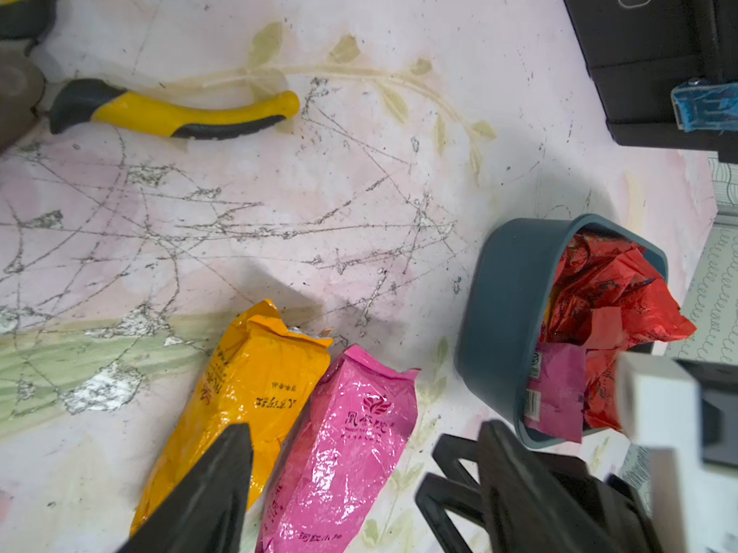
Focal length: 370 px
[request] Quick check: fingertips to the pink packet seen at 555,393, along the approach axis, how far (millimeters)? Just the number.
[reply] 102
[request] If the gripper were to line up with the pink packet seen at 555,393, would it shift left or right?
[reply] right
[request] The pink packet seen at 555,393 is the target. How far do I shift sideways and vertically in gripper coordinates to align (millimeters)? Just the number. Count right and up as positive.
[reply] [121, -99]
